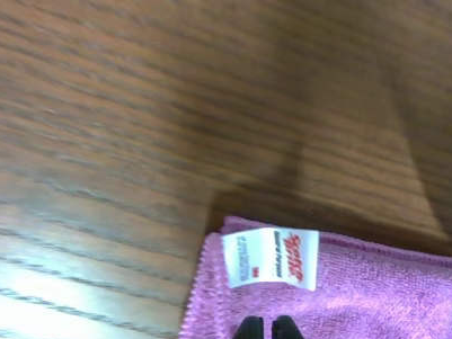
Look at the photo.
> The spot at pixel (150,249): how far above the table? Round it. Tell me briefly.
The spot at pixel (150,249) is 0 cm above the table.
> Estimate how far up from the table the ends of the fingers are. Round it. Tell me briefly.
The fingertips are 6 cm off the table.
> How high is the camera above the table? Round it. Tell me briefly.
The lens's height over the table is 15 cm.
